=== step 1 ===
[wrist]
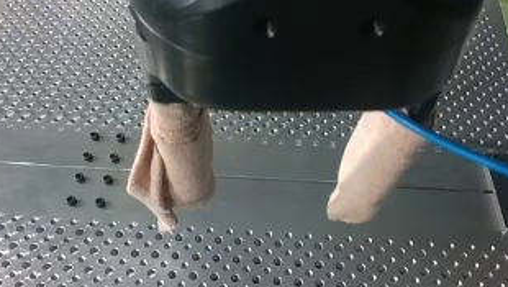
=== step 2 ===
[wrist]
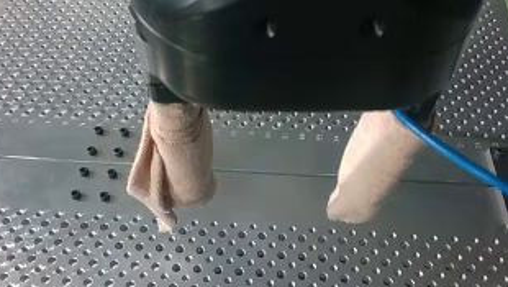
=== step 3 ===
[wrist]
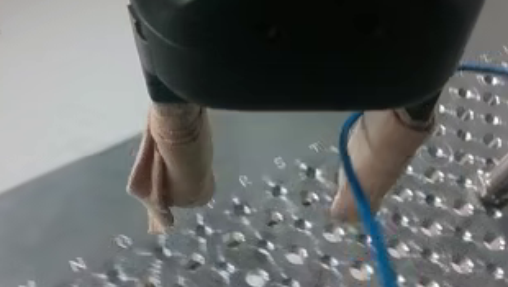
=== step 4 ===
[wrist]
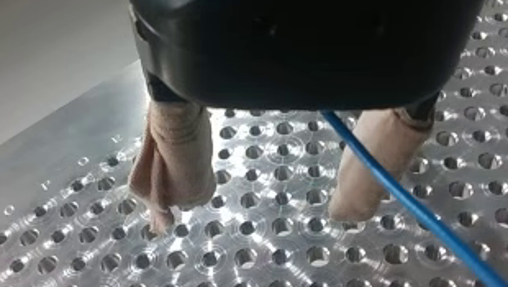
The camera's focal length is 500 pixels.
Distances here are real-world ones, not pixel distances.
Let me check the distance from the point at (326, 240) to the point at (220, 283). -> 4.5 centimetres
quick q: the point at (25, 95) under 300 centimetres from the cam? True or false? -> true
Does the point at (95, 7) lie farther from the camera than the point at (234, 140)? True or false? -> true
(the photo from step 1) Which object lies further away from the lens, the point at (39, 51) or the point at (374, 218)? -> the point at (39, 51)
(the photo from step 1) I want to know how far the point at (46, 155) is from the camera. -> 56.3 centimetres
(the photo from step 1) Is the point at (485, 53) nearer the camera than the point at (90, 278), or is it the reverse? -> the point at (90, 278)
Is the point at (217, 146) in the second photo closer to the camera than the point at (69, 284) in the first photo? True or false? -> false
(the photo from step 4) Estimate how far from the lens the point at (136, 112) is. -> 27.0 centimetres
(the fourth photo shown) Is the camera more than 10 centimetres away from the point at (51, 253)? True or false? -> true
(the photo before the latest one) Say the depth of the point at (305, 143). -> 24.9 centimetres
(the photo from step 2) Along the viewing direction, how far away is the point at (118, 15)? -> 72.6 centimetres
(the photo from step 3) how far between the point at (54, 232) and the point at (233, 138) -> 9.2 centimetres
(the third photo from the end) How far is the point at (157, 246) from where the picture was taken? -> 48.9 centimetres
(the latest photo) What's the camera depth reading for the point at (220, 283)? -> 19.0 centimetres
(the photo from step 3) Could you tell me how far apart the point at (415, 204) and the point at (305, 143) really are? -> 5.9 centimetres
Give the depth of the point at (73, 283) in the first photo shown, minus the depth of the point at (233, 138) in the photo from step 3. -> 21.7 centimetres
